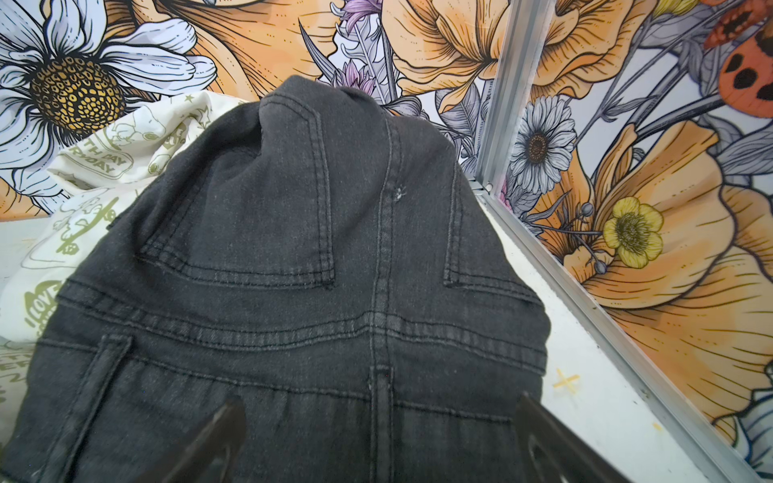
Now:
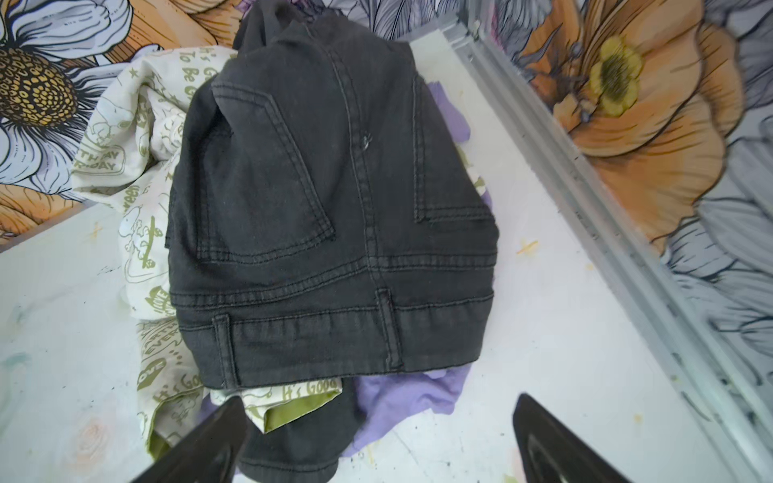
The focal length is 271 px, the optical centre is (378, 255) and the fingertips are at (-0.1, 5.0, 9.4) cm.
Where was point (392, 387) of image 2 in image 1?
out of view
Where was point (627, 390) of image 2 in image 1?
out of view
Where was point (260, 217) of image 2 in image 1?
[250, 226]
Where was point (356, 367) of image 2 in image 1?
out of view
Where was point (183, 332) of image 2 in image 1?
[40, 350]
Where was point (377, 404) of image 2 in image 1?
out of view
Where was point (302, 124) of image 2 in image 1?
[339, 152]
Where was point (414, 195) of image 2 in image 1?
[447, 255]
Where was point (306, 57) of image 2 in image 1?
[361, 107]
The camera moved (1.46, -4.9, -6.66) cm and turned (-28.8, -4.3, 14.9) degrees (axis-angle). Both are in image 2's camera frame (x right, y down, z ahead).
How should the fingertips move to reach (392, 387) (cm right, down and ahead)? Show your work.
In image 1: out of view, so can't triangulate
Depth ~ 23.5 cm
Right of the camera ~ 1.2 cm
Down from the camera ~ 10.6 cm
From the fingertips = (right, down, depth) - fingertips = (1.2, 10.6, 23.5) - (-0.1, 5.0, 9.4) = (1.3, 5.6, 14.1) cm
Between the fingers? no
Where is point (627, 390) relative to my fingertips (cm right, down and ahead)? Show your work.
In image 1: out of view, so can't triangulate
Depth ~ 21.6 cm
Right of the camera ~ 19.9 cm
Down from the camera ~ 10.0 cm
From the fingertips = (right, down, depth) - fingertips = (19.9, 10.0, 21.6) - (-0.1, 5.0, 9.4) = (20.0, 5.0, 12.2) cm
Between the fingers? no
